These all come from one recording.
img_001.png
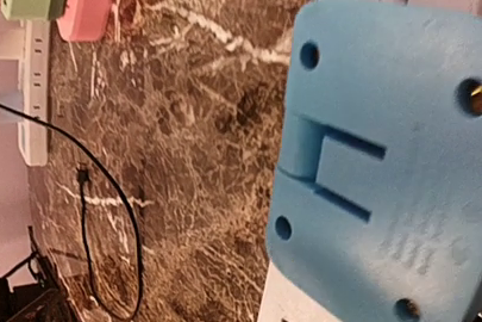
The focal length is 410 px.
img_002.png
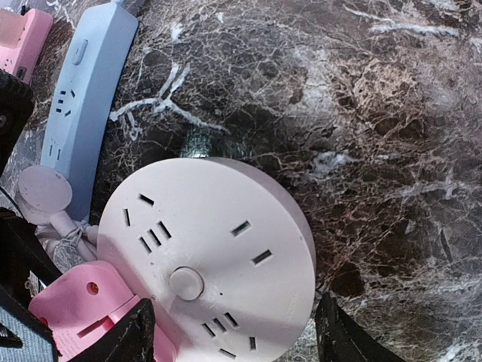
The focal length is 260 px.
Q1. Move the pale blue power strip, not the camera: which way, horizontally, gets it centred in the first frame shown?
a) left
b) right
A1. a

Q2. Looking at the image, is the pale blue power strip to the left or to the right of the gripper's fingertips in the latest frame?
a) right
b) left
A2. b

